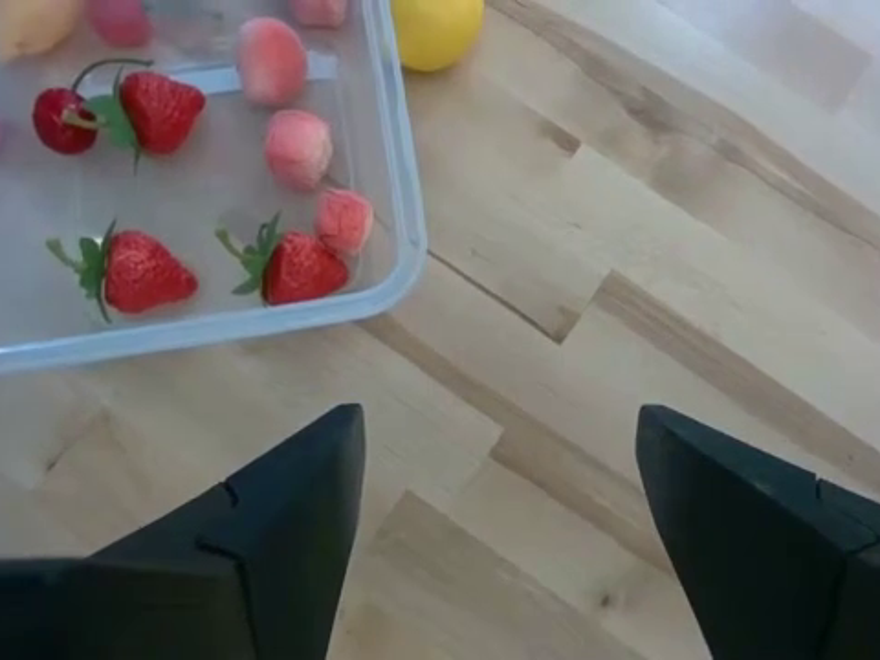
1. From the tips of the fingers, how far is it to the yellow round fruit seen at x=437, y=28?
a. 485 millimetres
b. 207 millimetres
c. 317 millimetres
b.
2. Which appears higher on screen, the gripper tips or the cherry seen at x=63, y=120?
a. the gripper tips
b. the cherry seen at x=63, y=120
b.
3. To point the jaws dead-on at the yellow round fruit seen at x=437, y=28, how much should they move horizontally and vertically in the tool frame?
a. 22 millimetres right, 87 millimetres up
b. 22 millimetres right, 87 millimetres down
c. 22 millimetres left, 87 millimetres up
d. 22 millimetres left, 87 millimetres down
c.
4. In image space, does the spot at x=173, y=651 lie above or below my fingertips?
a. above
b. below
b.
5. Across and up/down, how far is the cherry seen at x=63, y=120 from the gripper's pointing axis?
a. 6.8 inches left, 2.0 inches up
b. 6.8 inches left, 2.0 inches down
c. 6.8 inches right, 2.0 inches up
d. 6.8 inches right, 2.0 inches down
a.
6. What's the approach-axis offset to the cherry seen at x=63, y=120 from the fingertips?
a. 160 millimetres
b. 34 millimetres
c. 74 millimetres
a.
